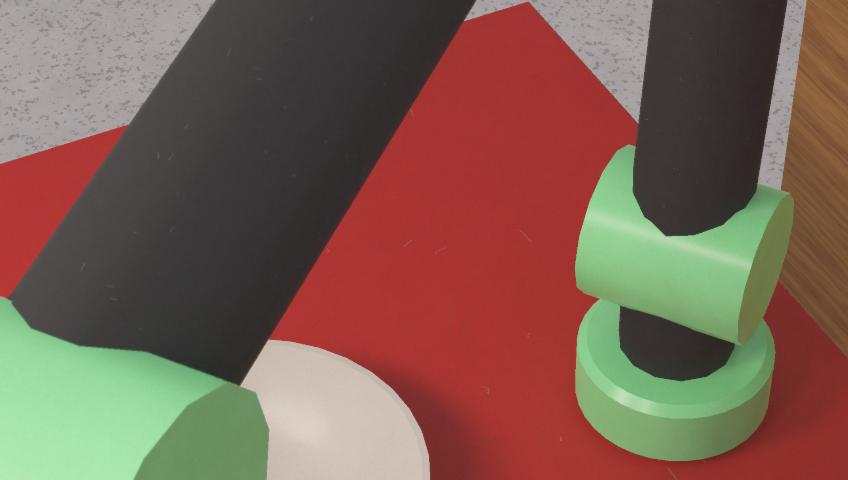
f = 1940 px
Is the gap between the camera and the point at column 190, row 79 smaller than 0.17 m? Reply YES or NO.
NO
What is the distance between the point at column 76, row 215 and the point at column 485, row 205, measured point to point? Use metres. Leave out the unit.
0.568
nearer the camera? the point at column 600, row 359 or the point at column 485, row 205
point at column 600, row 359
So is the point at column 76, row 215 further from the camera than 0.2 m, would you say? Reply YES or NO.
YES
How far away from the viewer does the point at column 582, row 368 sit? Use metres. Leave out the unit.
0.834
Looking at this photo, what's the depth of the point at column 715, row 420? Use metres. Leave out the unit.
0.813
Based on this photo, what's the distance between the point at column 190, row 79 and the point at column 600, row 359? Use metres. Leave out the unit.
0.446
